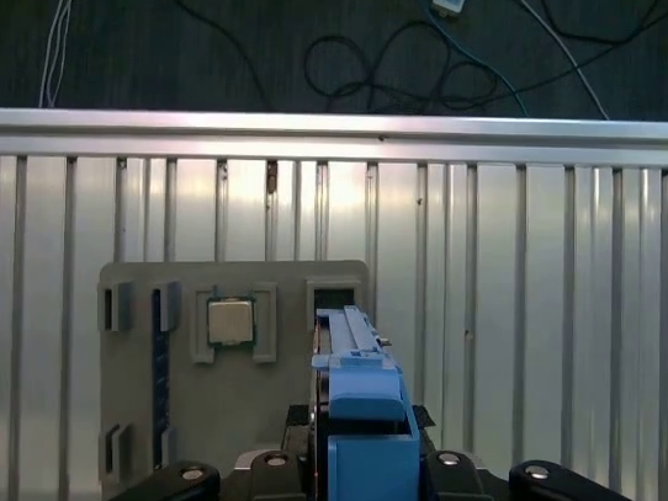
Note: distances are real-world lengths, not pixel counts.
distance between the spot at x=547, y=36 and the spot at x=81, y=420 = 134.6cm
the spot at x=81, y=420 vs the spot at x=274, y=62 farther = the spot at x=274, y=62
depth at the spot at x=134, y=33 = 121.7cm
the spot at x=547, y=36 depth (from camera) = 125.6cm
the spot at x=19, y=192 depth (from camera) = 38.2cm
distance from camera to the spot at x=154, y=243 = 38.2cm
